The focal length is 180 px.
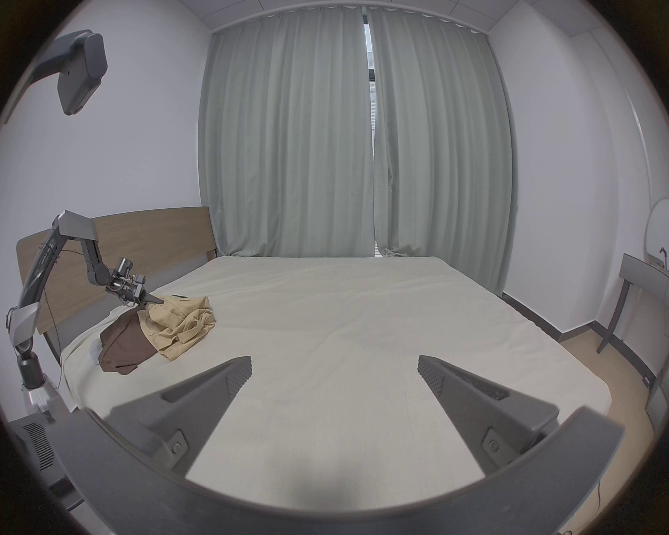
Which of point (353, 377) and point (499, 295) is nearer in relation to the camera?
point (353, 377)

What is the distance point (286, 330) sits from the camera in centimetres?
56.3

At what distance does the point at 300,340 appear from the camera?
0.516 meters

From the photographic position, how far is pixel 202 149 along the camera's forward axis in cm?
120.1

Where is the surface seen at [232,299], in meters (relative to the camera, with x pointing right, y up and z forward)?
(-0.470, -0.144, 0.761)

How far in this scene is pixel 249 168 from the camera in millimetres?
1291

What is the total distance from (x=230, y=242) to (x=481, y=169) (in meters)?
2.260

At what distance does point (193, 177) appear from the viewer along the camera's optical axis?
4.045 ft

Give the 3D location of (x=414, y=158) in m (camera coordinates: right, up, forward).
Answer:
(0.603, 0.820, 1.159)

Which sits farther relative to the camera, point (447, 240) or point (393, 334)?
point (447, 240)

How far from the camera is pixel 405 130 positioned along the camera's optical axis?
42.76 inches

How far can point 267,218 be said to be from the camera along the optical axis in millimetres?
1411

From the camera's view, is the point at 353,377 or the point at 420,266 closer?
the point at 353,377

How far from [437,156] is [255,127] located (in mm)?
1489

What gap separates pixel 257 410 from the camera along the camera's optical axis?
0.974 feet

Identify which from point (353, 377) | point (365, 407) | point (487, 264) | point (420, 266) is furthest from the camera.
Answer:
point (487, 264)

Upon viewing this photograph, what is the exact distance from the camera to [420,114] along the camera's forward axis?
3.391 ft

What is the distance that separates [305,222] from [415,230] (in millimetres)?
890

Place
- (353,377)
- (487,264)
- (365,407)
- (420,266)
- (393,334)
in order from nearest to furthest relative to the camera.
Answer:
(365,407)
(353,377)
(393,334)
(420,266)
(487,264)

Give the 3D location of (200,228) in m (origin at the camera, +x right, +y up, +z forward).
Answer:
(-1.132, 0.333, 1.293)

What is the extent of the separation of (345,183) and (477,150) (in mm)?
1155

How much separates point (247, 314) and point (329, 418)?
498 millimetres

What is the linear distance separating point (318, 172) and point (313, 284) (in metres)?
0.882
